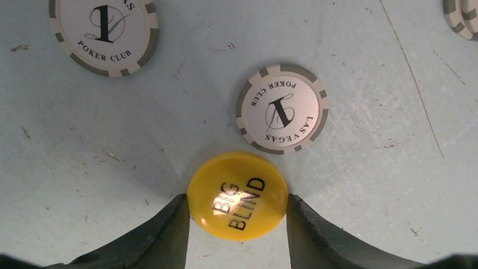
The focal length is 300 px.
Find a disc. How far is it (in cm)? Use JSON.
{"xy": [107, 30], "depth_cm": 11.3}
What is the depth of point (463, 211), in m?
0.156
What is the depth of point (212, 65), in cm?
12.1
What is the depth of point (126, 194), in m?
0.150
